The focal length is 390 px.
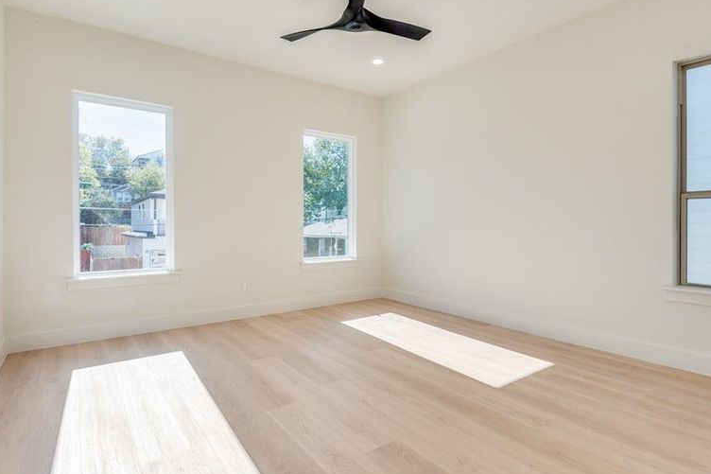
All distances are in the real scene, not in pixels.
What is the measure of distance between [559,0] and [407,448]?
358 cm

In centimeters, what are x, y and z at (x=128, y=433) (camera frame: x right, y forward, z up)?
(-123, 213, -106)

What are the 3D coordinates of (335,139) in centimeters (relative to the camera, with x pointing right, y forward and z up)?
(-29, 551, 138)

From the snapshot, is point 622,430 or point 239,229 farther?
point 239,229

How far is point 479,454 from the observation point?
1.97m

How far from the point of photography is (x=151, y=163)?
4033 millimetres

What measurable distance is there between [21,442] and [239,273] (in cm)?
265

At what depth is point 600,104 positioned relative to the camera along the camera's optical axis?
137 inches

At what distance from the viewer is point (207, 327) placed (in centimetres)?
418

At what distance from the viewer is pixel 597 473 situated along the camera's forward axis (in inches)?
72.3

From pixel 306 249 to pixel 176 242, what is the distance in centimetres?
167

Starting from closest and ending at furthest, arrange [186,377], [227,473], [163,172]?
1. [227,473]
2. [186,377]
3. [163,172]

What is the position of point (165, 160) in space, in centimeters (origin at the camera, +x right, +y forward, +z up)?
(-201, 409, 81)

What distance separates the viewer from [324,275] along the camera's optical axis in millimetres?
5332

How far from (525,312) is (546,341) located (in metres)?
0.38

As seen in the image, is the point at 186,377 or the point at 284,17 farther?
the point at 284,17

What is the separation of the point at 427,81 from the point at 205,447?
467cm

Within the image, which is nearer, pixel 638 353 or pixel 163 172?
pixel 638 353

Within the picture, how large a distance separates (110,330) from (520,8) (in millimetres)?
4765

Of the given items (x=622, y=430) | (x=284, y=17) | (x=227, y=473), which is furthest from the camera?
(x=284, y=17)

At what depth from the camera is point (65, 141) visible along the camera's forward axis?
3500mm

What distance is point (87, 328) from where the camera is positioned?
3648 mm

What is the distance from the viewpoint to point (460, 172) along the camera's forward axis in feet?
15.5
